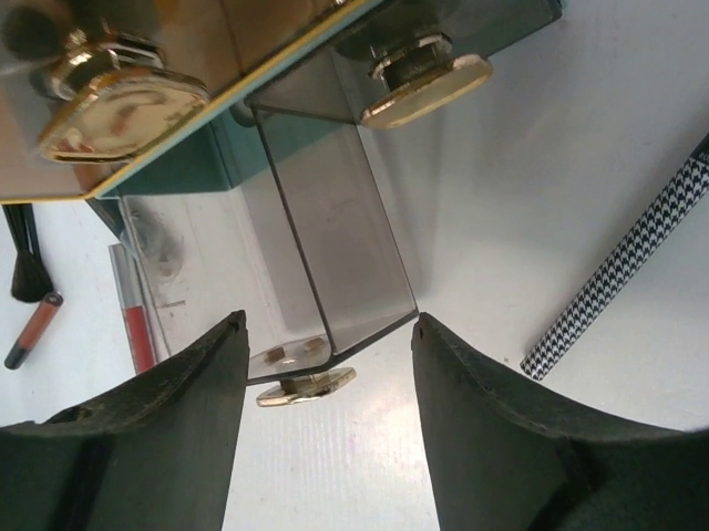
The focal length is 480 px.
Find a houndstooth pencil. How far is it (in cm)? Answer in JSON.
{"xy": [659, 210], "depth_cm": 14.2}
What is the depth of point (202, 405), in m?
0.096
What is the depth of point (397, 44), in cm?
13.2
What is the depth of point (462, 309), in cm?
18.5
